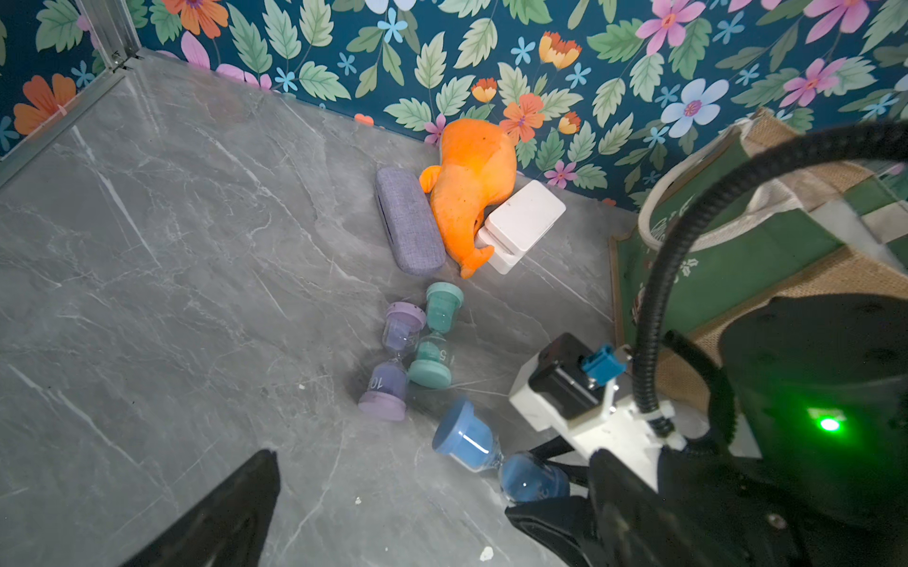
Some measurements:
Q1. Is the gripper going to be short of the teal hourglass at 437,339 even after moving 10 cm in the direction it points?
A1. Yep

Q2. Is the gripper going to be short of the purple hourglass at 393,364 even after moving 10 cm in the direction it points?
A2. Yep

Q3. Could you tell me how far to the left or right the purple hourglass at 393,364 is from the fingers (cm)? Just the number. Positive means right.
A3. -4

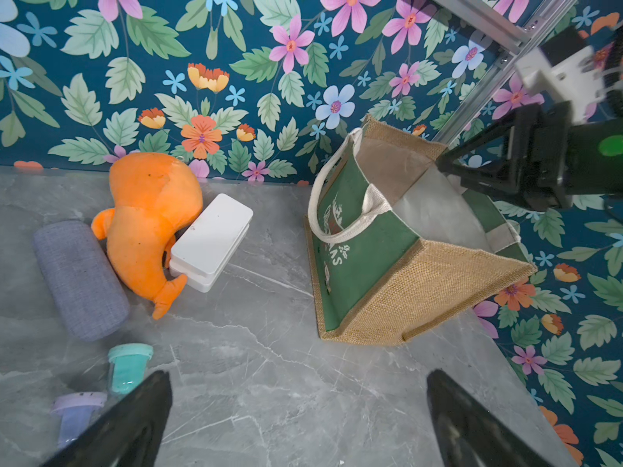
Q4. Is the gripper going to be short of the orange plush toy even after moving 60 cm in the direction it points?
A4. Nope

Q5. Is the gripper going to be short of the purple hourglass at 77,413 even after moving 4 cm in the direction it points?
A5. Yep

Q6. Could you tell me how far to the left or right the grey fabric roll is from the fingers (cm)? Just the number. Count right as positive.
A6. -26

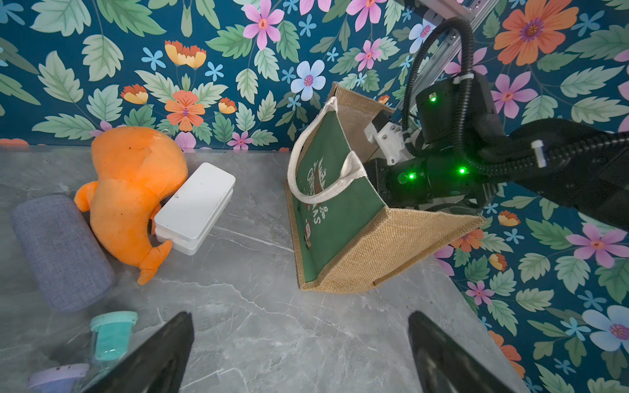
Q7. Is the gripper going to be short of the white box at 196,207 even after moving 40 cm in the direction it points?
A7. Nope

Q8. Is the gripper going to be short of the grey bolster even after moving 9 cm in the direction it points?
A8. Yep

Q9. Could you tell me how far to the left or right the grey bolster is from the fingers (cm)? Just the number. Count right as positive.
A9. -29

